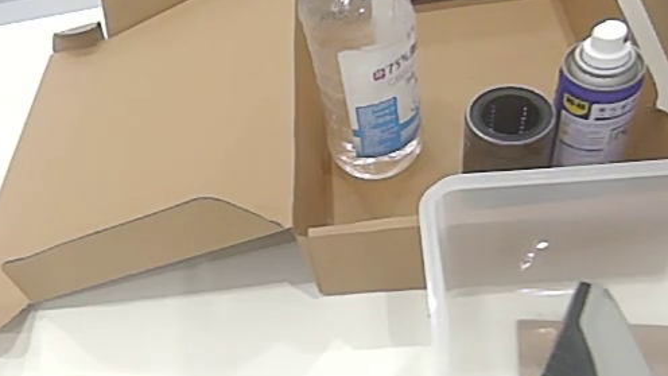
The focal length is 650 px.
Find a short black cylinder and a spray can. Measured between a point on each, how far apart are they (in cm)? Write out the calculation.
Short black cylinder: at (507, 132), depth ≈ 39.1 cm
Spray can: at (602, 73), depth ≈ 34.2 cm
Gap across the image ≈ 4.0 cm
Depth gap = 39.1 - 34.2 = 4.9 cm
Distance = √(gap across the image² + depth gap²) = √(4.0² + 4.9²) = 6.3 cm
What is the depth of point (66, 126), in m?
0.559
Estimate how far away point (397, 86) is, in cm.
39.2
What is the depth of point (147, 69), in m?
0.551
